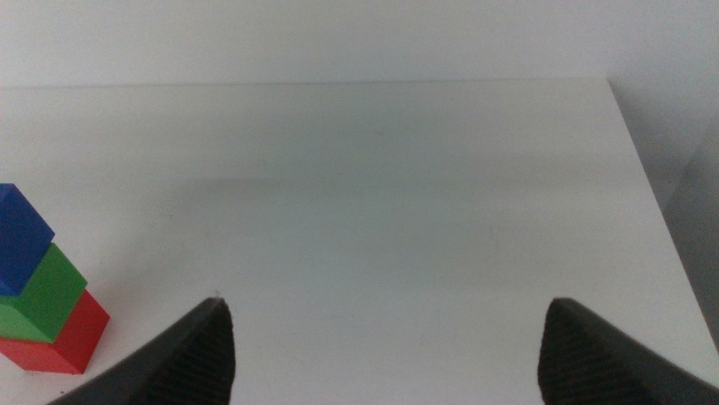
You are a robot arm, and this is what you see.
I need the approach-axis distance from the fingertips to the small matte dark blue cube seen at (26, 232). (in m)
approximately 0.196 m

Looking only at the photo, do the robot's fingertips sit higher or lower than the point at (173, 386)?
higher

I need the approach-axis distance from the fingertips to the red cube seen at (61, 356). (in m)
approximately 0.200 m

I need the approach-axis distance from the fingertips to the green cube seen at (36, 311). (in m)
approximately 0.186 m

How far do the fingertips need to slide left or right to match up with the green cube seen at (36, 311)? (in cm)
21.8 cm to the left

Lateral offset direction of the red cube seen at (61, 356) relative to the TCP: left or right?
left

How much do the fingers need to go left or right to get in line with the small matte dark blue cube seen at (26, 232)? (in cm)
21.9 cm to the left

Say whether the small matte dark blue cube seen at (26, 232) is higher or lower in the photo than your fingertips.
higher

